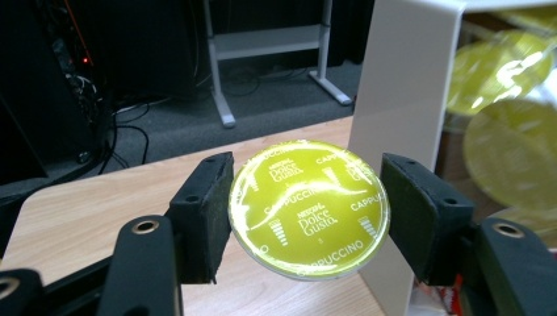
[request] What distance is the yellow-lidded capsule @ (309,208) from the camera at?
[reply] 88 millimeters.
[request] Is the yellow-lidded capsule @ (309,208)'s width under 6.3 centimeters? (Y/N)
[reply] Y.
